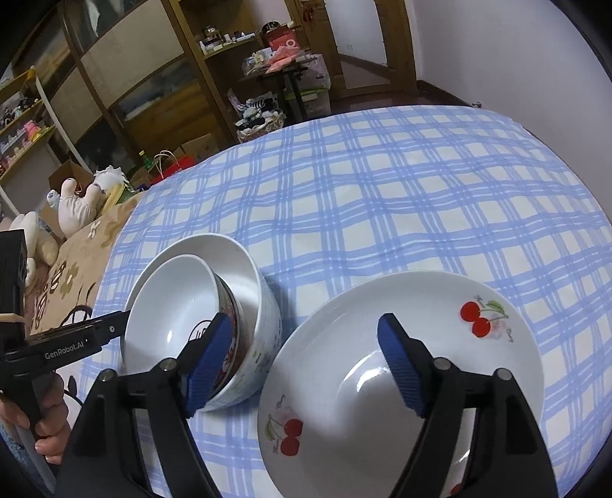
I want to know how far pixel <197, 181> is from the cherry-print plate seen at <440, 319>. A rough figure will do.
Looks like 40 cm.
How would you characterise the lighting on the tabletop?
Bright and fairly even.
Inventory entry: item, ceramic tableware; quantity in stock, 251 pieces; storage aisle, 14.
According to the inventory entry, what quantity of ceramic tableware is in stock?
The quantity in stock is 251 pieces.
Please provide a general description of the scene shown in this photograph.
The photograph shows a surface covered with a blue and white checked cloth, on which a white plate decorated with red cherries sits beside white bowls placed one inside another. Black gripper parts with blue pads extend into the foreground, and a hand is visible at the left edge. Behind the surface are stuffed toys, shelving, a large cabinet and a wooden-framed door.
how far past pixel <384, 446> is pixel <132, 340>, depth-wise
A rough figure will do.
It's 4 cm farther away.
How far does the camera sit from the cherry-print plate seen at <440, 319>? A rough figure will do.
Approximately 14 cm.
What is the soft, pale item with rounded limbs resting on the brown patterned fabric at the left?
It appears to be a stuffed toy.
